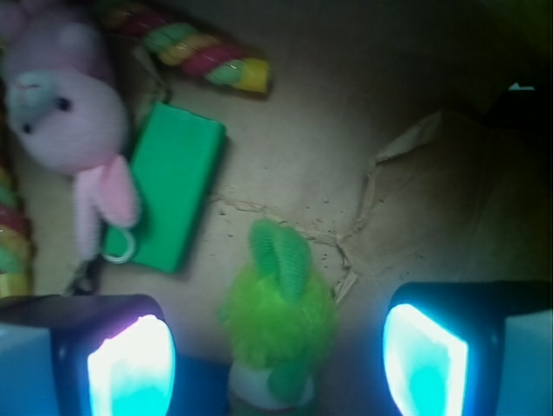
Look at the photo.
| point-to-point distance the green animal located at (277, 303)–the spot at pixel (440, 106) | 0.11 meters |
| camera range to the green animal located at (277, 303) | 0.10 meters |
| the spot at pixel (259, 297) z distance from camera | 0.10 meters |
| 3D dist the spot at pixel (497, 209) to the spot at pixel (259, 297) | 0.11 meters |
| the spot at pixel (145, 55) camera range | 0.12 meters |
| distance camera to the spot at pixel (440, 106) | 0.12 meters |
| the spot at pixel (333, 256) depth | 0.13 meters |
